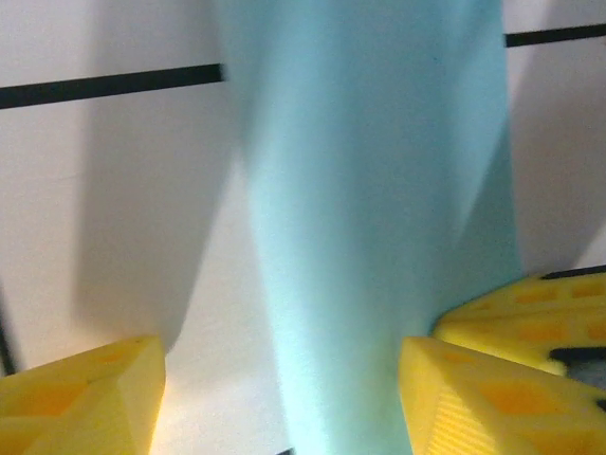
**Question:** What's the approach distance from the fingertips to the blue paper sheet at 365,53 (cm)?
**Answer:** 4.2 cm

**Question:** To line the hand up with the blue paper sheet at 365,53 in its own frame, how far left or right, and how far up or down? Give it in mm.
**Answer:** right by 22 mm, then up by 59 mm

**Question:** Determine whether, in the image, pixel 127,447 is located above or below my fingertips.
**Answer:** below

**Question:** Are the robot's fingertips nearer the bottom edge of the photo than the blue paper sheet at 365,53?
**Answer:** yes

